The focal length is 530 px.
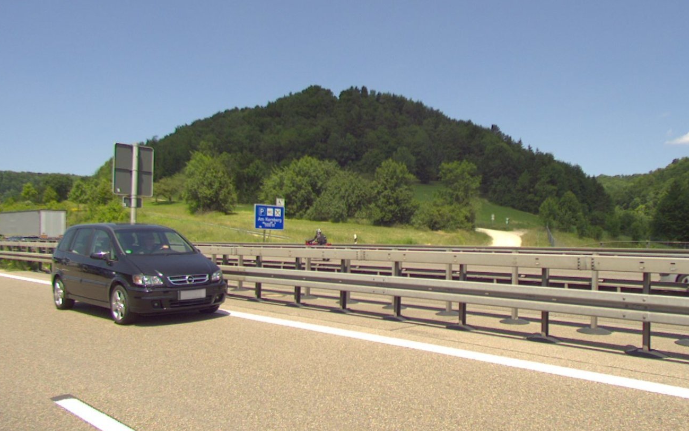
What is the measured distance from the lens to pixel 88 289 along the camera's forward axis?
9.54 m

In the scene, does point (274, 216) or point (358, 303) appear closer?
point (358, 303)

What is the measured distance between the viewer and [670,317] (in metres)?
5.53

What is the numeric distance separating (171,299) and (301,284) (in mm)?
2298

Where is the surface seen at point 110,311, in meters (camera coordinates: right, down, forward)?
(-3.84, 1.54, 9.03)

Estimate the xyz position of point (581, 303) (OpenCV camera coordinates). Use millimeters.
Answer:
(2924, 1063, 6328)

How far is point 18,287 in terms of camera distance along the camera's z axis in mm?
15764

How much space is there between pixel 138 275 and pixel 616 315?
24.1ft

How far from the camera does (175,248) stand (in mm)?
10541

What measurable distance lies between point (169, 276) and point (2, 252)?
70.0 feet

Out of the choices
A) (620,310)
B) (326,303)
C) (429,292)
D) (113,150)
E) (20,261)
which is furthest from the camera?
(20,261)

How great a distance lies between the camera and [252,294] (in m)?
13.7

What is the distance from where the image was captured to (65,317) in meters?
9.78

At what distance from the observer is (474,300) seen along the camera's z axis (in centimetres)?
737

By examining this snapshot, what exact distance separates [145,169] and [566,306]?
49.9 ft

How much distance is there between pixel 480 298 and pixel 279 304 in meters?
5.30

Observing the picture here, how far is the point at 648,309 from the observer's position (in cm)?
580

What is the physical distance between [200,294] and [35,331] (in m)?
2.44

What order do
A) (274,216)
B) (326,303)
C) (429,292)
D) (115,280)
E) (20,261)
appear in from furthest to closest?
(274,216) → (20,261) → (326,303) → (115,280) → (429,292)

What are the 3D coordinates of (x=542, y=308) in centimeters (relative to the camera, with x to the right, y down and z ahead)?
(256, 116, 663)

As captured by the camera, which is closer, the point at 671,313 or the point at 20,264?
the point at 671,313

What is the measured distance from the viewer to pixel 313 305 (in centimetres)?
1120

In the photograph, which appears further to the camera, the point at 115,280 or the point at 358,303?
the point at 358,303
